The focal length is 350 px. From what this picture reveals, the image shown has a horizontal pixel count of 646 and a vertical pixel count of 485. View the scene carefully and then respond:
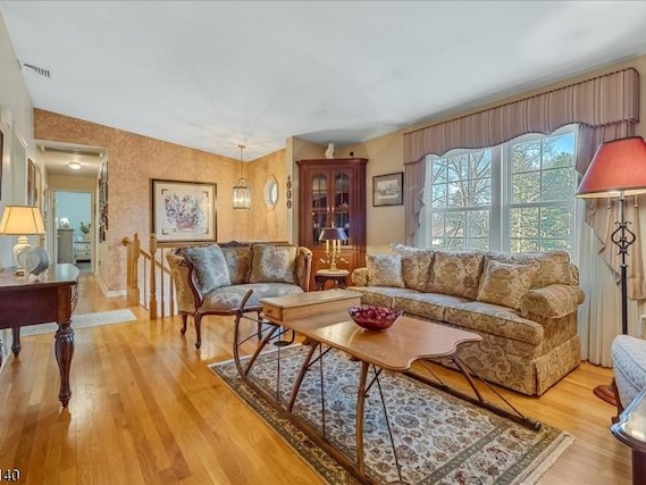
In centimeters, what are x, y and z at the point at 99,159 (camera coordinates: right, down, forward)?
(-414, -153, 649)

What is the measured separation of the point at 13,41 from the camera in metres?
3.36

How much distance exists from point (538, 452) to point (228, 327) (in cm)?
306

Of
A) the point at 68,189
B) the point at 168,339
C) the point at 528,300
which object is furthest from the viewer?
the point at 68,189

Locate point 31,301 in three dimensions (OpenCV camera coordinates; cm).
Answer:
(-168, 34, 202)

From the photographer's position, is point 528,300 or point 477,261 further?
point 477,261

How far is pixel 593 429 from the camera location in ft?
6.30

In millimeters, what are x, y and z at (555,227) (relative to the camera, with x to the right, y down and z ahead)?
(2101, -133, 3184)

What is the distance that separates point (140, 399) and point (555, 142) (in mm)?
3864

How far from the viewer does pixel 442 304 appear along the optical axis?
2.84 meters

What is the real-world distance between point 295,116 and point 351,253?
193 centimetres

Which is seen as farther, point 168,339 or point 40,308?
point 168,339

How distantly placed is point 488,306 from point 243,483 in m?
2.11

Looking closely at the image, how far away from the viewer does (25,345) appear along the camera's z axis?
3307 millimetres

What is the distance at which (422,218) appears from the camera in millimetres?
4209

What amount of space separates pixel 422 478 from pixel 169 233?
5.69 metres

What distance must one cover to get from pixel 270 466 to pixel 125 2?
10.3 feet

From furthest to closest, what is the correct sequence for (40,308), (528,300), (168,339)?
1. (168,339)
2. (528,300)
3. (40,308)

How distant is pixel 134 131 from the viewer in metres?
5.67

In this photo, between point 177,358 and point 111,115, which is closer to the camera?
point 177,358

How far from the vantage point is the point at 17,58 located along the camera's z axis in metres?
3.68

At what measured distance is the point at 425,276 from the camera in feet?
11.5

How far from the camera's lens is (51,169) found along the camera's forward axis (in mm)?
7613
